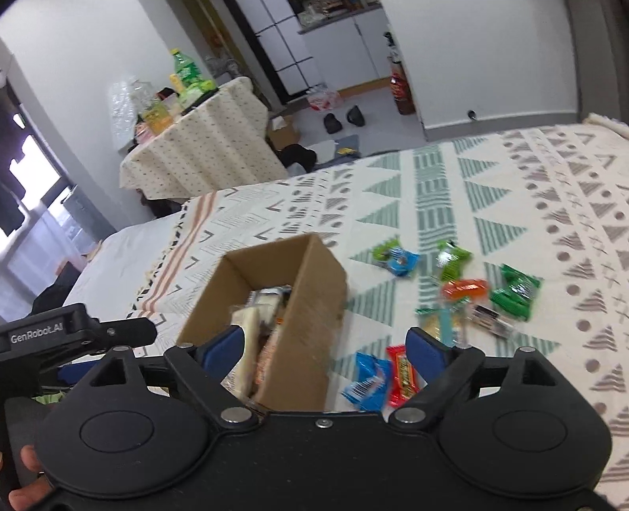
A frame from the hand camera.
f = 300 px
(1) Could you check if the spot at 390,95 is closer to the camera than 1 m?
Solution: nope
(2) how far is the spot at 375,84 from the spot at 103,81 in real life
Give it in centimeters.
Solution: 213.9 cm
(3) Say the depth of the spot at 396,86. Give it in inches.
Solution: 61.5 in
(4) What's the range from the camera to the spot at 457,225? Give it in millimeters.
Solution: 368 mm
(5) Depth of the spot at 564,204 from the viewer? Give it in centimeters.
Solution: 29.5 cm
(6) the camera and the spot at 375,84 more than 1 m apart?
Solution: yep
